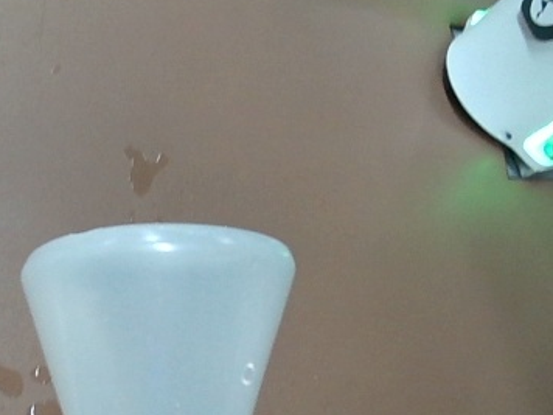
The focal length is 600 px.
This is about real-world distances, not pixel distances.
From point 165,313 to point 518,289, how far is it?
1.585ft

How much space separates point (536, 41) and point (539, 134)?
0.087m

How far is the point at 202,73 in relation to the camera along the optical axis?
49.5cm

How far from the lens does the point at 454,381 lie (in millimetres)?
459

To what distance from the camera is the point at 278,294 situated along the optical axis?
126mm

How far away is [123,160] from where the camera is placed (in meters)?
0.424

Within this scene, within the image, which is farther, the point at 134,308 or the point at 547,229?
the point at 547,229

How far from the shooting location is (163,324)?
0.110 m

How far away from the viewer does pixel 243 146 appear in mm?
477

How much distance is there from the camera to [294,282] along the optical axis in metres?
0.420

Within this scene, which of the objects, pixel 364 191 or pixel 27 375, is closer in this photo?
pixel 27 375

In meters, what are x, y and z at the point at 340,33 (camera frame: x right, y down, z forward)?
(0.060, -0.164, 0.593)

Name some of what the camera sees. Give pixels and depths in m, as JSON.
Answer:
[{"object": "sauce bottle", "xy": [159, 344], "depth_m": 0.109}]

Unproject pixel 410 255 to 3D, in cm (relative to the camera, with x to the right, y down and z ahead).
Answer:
(10.8, 4.0, 50.0)

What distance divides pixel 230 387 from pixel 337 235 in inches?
14.46

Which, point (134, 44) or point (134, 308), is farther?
point (134, 44)

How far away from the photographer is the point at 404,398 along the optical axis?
17.02 inches
